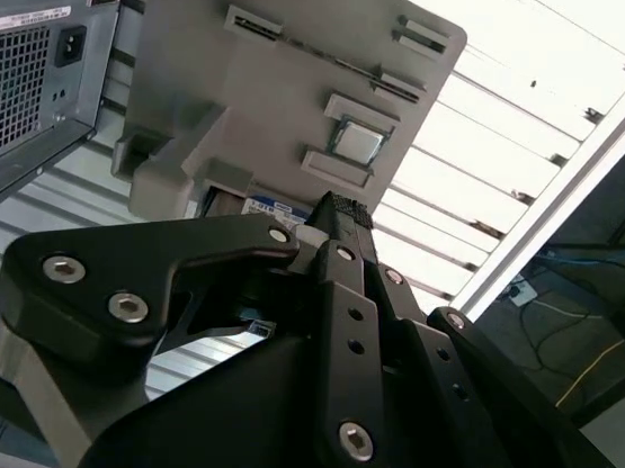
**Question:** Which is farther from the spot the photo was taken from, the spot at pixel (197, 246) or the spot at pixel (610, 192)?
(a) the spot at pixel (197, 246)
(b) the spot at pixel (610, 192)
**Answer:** (b) the spot at pixel (610, 192)

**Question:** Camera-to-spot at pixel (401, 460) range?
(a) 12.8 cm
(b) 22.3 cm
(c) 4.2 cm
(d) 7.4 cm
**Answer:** (d) 7.4 cm

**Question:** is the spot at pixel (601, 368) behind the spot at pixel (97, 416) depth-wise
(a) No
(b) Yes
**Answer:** (b) Yes

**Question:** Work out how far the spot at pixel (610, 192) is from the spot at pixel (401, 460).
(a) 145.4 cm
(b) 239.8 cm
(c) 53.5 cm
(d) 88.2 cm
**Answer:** (a) 145.4 cm

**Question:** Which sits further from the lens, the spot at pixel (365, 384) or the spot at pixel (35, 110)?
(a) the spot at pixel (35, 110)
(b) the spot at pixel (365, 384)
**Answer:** (a) the spot at pixel (35, 110)

